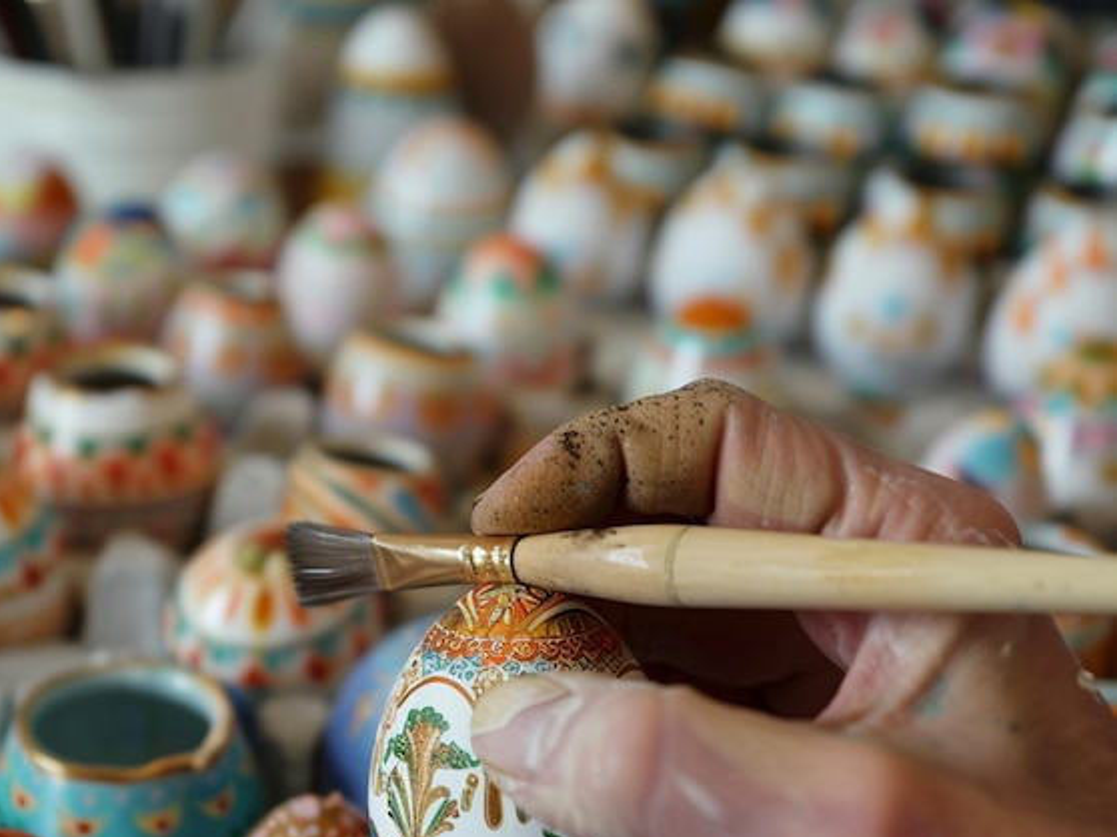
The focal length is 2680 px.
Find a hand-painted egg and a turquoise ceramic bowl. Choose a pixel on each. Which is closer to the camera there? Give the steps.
Hand-painted egg: pixel (473, 829), depth ≈ 39.9 cm
Turquoise ceramic bowl: pixel (131, 775), depth ≈ 48.3 cm
Depths: 39.9 < 48.3
Answer: hand-painted egg
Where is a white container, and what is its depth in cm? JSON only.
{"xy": [105, 119], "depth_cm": 80.2}
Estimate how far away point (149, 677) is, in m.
0.512
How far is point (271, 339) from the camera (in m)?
0.677
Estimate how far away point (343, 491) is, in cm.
57.0
